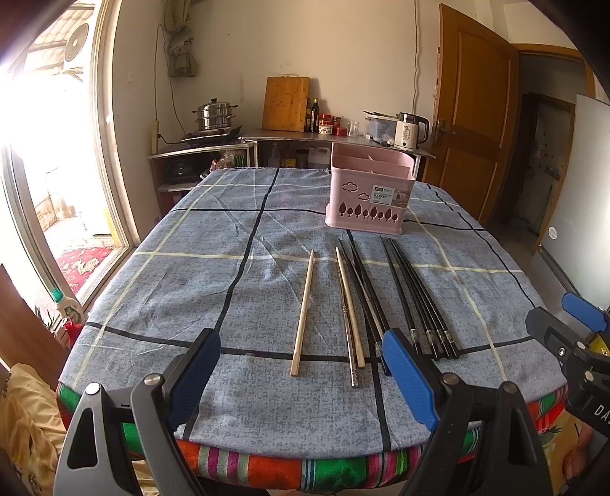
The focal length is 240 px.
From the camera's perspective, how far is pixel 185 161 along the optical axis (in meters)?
1.354

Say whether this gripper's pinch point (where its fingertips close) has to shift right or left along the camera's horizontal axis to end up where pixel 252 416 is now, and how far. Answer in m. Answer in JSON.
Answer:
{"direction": "left", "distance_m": 0.042}

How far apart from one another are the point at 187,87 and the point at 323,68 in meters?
1.061

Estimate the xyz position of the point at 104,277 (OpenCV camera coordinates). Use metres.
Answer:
(-1.225, 0.062, 1.067)

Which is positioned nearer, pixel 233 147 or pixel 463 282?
pixel 463 282

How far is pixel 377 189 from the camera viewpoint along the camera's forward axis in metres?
0.366

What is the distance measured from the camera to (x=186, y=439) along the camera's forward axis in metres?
0.139

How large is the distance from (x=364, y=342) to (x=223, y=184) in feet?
1.747

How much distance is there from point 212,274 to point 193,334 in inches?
4.03

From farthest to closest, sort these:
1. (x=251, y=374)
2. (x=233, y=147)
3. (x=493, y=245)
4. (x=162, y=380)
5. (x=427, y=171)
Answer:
1. (x=427, y=171)
2. (x=233, y=147)
3. (x=493, y=245)
4. (x=251, y=374)
5. (x=162, y=380)

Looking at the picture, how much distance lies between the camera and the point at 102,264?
116.3 cm

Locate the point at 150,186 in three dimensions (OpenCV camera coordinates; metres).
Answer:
(-1.033, -0.547, 1.276)

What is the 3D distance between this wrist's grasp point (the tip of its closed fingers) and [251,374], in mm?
105

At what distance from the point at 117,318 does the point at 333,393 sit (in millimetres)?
273

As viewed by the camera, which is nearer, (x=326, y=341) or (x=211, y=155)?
(x=326, y=341)

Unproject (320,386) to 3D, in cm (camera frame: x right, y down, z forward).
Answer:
(1.6, 10.8, 19.3)

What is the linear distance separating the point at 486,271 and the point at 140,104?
177.5 cm

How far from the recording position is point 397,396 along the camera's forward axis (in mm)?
182

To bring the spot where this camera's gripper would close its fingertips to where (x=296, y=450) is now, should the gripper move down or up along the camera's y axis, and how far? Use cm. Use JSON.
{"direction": "down", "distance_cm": 10.9}

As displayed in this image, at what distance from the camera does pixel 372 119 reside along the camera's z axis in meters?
1.298

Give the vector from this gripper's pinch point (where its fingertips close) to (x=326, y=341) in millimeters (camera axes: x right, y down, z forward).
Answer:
(25, 42, 102)

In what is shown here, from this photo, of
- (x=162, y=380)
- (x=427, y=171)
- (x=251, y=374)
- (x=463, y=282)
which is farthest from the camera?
(x=427, y=171)

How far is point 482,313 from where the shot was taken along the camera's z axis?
25.5cm

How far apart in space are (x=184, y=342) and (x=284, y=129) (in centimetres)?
165.2

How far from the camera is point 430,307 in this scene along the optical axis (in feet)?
0.876

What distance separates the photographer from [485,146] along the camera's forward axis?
3.778ft
